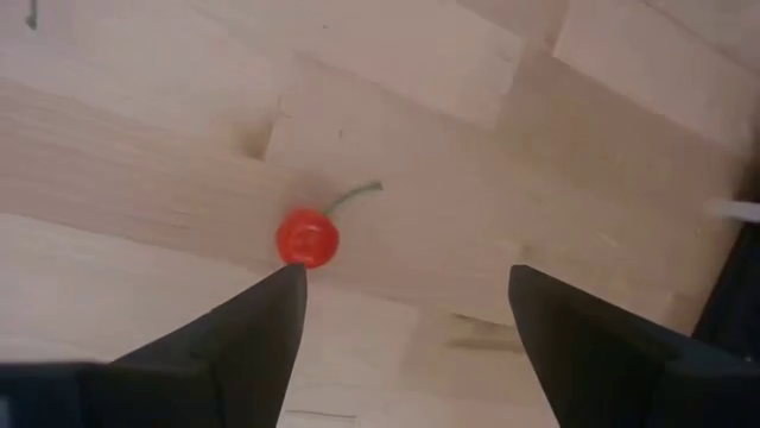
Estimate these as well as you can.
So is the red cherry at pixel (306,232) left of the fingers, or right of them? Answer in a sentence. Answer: To center on the red cherry at pixel (306,232), the arm must translate left.
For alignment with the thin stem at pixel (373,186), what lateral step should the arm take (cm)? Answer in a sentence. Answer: To line the gripper up with the thin stem at pixel (373,186), it needs to move 1.5 centimeters to the left.
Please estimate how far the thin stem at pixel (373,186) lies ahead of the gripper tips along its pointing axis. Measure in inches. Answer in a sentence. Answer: The forward distance from the fingertips along the gripper's axis to the thin stem at pixel (373,186) is 3.2 inches.
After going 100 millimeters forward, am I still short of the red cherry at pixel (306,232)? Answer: no
